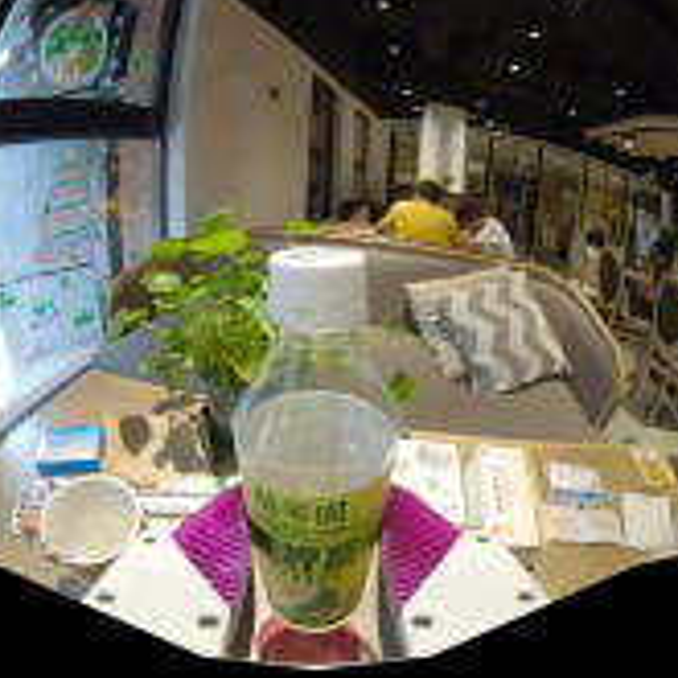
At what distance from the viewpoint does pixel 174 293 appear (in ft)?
1.142

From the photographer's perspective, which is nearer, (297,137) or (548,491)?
(548,491)

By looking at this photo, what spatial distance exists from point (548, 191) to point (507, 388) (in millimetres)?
5702

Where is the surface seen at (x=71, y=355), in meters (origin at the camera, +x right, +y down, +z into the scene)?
(-1.050, 0.062, 1.128)

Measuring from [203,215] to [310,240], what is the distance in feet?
2.372

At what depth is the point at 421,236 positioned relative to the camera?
2076 millimetres

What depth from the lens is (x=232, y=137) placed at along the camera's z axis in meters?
1.850

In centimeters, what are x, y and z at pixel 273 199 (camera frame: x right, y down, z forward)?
(-50.4, -109.7, 263.4)

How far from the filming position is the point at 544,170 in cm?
488.3

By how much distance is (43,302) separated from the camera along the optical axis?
37.27 inches

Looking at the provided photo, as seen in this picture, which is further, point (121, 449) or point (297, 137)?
point (297, 137)

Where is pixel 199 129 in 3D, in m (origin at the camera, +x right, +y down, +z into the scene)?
(-0.699, -1.081, 1.509)

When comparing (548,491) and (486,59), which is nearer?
(548,491)

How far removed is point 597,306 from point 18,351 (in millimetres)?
3650

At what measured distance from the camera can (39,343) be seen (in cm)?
94.6

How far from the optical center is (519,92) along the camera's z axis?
323.3 centimetres

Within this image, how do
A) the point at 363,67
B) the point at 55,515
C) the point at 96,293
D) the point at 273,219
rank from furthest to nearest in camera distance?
the point at 363,67, the point at 273,219, the point at 96,293, the point at 55,515

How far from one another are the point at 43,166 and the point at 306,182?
111.47 inches

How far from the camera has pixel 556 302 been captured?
3.948ft

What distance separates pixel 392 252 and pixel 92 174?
1262 mm

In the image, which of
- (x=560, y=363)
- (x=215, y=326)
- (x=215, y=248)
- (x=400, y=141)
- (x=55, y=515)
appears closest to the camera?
(x=55, y=515)

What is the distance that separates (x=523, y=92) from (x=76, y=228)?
15.777 ft

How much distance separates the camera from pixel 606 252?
219.1 centimetres
